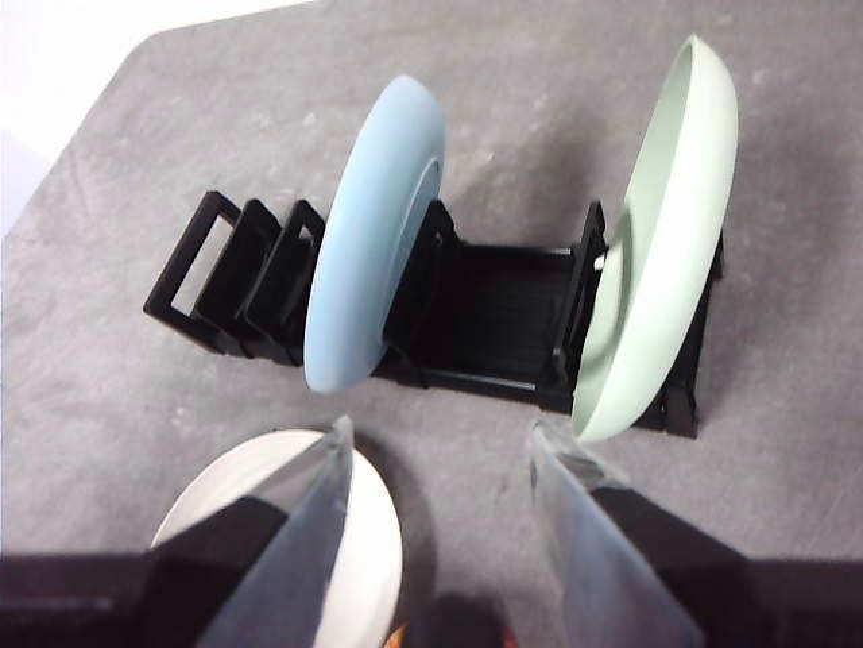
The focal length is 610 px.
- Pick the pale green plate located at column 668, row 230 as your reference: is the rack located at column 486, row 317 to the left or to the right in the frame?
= left
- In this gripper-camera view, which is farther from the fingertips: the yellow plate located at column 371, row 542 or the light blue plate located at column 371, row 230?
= yellow plate
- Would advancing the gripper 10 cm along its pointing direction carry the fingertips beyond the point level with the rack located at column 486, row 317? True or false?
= False.
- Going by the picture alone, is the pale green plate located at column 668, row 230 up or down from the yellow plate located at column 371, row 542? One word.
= up
